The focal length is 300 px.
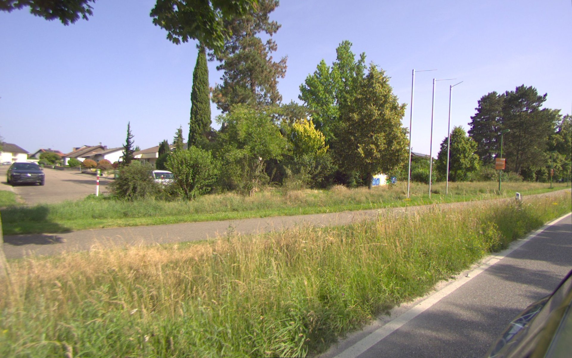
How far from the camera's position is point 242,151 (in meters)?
12.9

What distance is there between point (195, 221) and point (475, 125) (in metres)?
75.7

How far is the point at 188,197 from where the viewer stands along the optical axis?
10.4 m

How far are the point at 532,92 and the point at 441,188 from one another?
2056 inches

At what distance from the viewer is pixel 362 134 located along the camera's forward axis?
21527 millimetres

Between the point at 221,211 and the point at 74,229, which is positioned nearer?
the point at 74,229

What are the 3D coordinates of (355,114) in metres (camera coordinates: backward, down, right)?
(-19.82, -3.95, 4.93)

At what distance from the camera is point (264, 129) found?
49.3 feet

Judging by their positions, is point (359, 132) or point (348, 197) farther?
point (359, 132)

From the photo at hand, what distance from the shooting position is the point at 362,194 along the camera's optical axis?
1503cm

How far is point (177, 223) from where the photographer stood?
24.2 ft

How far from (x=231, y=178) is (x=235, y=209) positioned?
24.5ft

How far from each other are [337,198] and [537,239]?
739 cm

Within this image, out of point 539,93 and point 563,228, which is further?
point 539,93

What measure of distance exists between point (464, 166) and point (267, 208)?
36639 millimetres

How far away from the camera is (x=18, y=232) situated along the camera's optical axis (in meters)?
5.98

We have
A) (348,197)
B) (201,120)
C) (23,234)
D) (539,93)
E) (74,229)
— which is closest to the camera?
(23,234)

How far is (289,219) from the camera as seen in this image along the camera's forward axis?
28.5 ft

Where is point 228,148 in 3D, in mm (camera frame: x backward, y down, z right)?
(-13864, -1221, -2505)

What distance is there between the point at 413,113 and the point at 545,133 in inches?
2244

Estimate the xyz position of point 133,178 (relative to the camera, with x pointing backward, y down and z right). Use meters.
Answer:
(-10.82, 0.09, -5.42)

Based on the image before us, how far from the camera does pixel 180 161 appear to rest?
38.8ft

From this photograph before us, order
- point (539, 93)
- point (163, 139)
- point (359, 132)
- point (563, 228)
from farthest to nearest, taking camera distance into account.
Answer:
point (539, 93) → point (163, 139) → point (359, 132) → point (563, 228)
